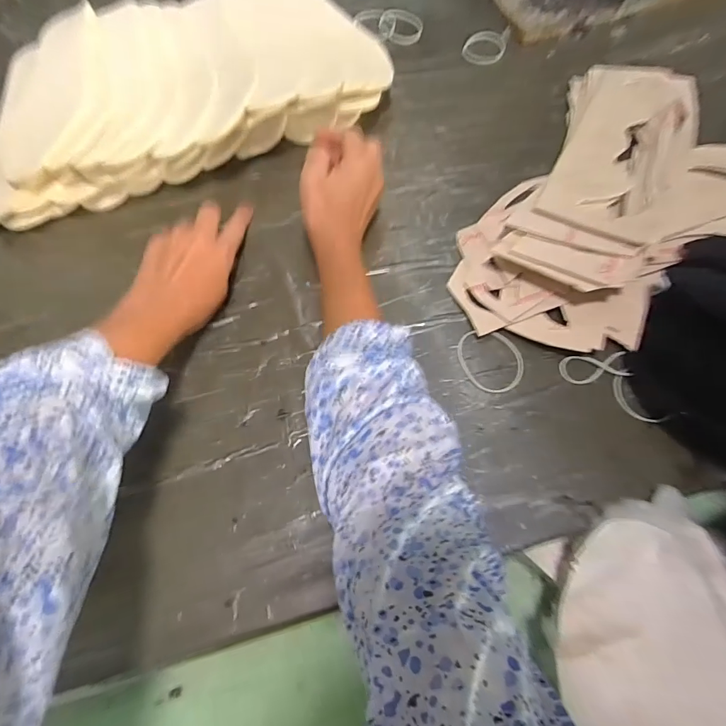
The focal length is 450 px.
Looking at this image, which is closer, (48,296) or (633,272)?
(633,272)

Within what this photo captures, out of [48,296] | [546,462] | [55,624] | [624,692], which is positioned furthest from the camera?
[48,296]

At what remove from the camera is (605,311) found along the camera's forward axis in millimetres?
380

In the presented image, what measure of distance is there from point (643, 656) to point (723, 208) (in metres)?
0.354

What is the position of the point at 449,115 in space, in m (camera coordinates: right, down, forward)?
(0.095, -0.273, 0.500)

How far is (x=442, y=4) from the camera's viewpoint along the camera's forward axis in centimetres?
58.3

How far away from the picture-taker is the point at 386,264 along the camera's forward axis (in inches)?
16.69

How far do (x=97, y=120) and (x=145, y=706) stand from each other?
498 mm

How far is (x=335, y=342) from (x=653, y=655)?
0.900 ft

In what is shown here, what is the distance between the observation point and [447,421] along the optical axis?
289mm

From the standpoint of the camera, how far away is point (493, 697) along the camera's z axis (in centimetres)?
18.7

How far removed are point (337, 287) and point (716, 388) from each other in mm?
349

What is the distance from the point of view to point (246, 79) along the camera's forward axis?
1.448 feet

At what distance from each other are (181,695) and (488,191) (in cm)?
50.0

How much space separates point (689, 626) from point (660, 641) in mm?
19

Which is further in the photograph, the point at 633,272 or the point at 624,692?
the point at 633,272

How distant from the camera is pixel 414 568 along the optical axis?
22.1 cm

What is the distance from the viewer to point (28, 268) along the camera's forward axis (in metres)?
0.430

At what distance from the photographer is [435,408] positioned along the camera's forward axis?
289 mm

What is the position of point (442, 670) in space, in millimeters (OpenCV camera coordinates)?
(34, 130, 192)

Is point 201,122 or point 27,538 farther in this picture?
point 201,122

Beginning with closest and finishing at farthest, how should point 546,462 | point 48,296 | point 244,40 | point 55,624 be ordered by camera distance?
point 55,624 → point 546,462 → point 48,296 → point 244,40

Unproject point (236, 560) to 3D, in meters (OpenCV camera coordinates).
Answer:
(-0.089, 0.139, 0.320)
